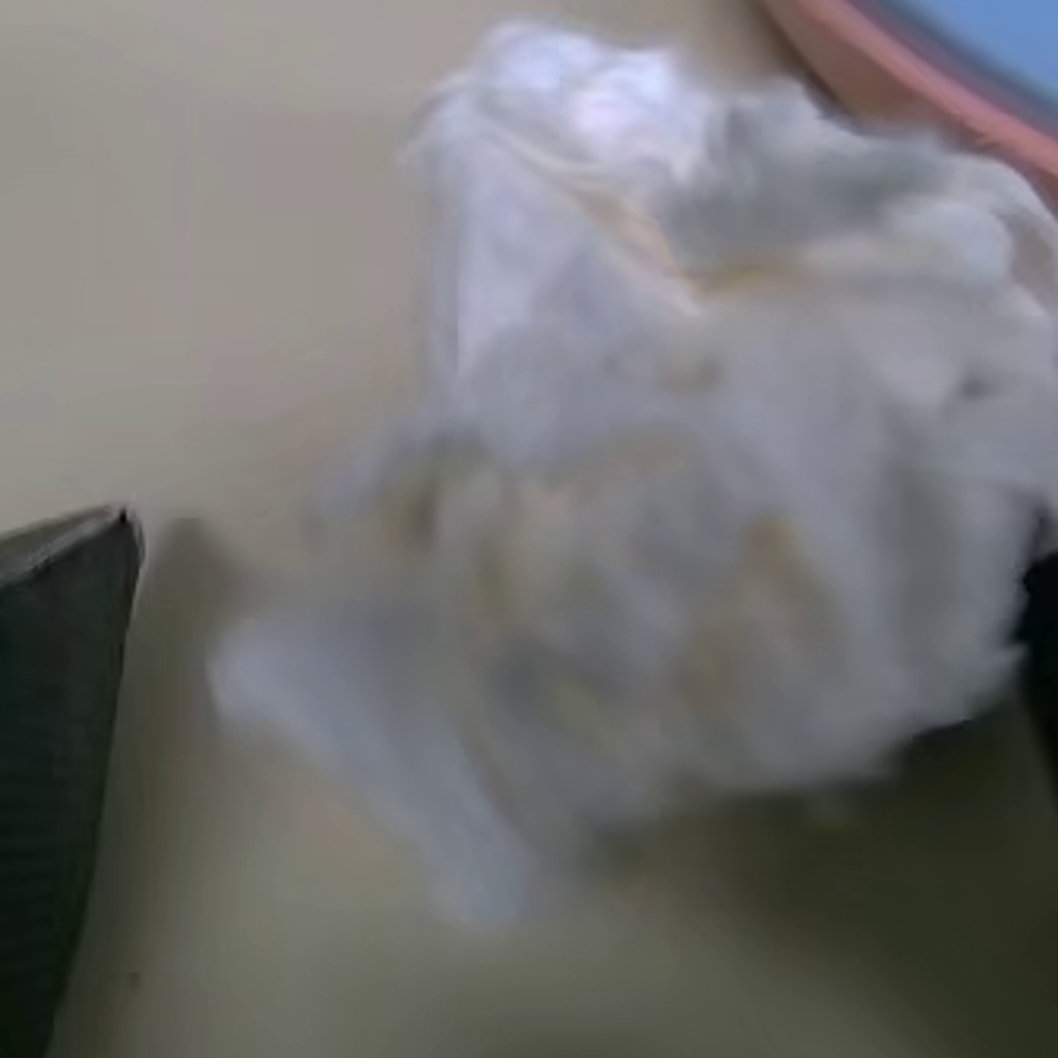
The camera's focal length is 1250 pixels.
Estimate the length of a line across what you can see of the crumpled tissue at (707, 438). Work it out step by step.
Real size ≈ 6.1 cm
Endpoints: (522, 914), (834, 116)
Apparent size = √((834 − 522)² + (914 − 116)²) = 857 px
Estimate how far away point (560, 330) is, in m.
0.082
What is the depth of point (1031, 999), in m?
0.084
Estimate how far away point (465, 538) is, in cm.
8.1
